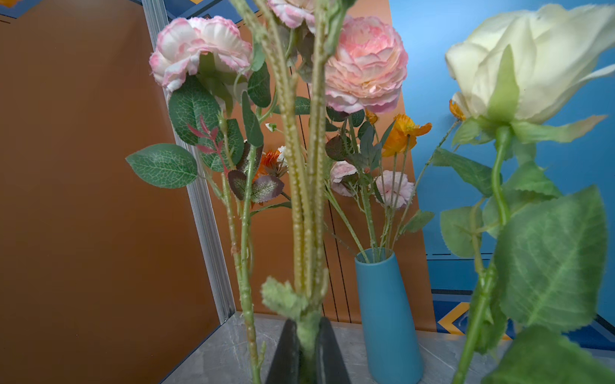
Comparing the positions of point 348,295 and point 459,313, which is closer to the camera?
point 459,313

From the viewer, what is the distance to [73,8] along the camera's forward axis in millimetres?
553

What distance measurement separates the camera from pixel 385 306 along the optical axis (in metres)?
0.429

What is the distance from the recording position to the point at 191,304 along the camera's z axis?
2.441 ft

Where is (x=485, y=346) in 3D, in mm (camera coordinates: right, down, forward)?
(89, 72, 128)

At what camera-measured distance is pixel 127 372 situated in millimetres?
583

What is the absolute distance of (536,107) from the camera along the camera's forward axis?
133 millimetres

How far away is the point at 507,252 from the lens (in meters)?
0.119

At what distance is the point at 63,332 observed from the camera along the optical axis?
1.619ft

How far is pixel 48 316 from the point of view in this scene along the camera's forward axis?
0.477m

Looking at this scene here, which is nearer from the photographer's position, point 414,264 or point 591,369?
point 591,369

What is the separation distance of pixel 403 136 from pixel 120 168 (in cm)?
64.2

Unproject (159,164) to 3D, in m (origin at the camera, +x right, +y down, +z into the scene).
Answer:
(-0.098, -0.017, 0.167)

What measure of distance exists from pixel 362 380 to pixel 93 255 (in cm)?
60.2

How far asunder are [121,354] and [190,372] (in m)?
0.156

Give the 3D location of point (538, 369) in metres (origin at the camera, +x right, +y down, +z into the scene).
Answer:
(0.080, 0.057, 0.089)

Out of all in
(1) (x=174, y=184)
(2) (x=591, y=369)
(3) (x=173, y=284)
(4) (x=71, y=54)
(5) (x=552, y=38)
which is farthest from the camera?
(3) (x=173, y=284)

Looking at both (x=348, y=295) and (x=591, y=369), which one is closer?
(x=591, y=369)

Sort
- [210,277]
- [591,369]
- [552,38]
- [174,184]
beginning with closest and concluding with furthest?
1. [591,369]
2. [552,38]
3. [174,184]
4. [210,277]

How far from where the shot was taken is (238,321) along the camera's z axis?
744mm

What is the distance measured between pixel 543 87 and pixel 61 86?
0.764 meters

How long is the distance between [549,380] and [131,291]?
2.427ft

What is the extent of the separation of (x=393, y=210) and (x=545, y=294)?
332 mm
